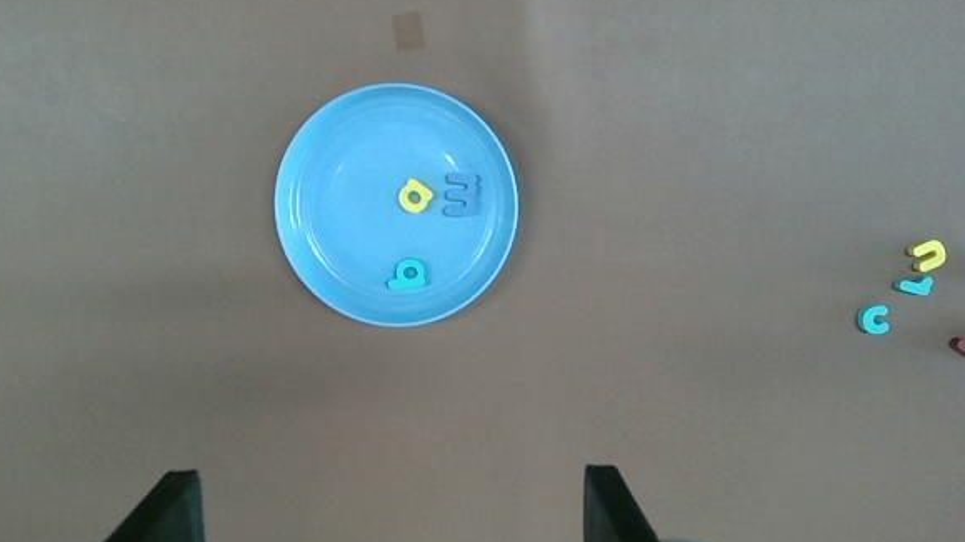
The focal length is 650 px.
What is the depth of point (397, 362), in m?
0.56
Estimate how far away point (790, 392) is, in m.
0.56
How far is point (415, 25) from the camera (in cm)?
52.8
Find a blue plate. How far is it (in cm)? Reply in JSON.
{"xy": [395, 185], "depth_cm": 54.1}
